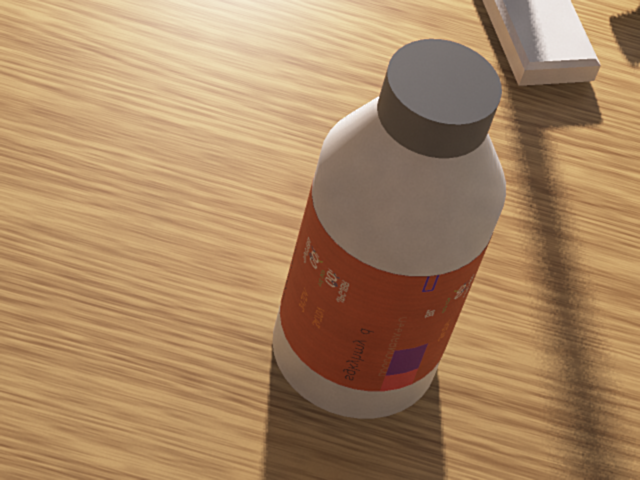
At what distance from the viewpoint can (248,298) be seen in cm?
51.9

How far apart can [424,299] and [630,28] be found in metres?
0.221

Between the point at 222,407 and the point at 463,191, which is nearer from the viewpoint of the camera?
the point at 463,191

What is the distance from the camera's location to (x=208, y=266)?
1.720 feet

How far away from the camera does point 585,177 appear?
0.577 m

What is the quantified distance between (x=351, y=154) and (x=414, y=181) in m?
0.020

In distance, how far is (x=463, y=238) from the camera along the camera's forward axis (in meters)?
0.438

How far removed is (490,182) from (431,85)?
1.38 inches

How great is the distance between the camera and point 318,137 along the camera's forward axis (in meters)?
0.567

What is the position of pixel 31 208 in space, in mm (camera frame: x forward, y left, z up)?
(526, 92, 10)

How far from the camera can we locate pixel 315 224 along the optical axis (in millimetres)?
453

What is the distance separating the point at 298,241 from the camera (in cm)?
47.3

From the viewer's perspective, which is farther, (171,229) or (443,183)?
(171,229)

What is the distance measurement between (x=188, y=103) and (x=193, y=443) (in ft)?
0.443

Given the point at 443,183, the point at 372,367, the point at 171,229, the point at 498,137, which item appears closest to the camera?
the point at 443,183

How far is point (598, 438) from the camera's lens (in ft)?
1.671

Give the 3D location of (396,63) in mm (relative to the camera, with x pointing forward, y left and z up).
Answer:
(423, -20, 45)
